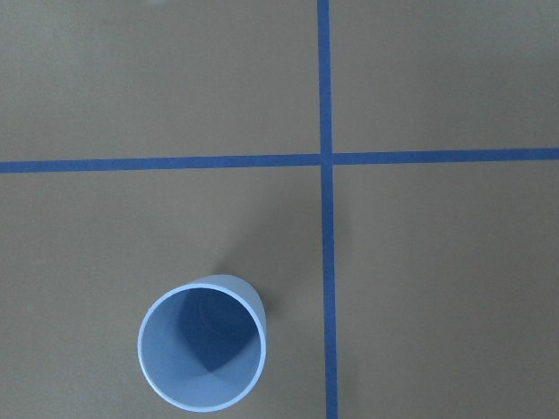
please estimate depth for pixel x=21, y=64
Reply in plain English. Its depth is about 36.6 cm.
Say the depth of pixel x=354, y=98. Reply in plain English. Pixel x=354, y=98 sits about 35.5 cm away.
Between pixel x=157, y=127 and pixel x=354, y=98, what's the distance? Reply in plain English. They're about 17.1 cm apart.
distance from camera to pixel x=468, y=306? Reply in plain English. About 35.1 cm.
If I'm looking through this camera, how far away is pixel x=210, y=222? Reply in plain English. Roughly 36.0 cm.
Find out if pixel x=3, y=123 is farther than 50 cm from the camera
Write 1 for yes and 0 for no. 0
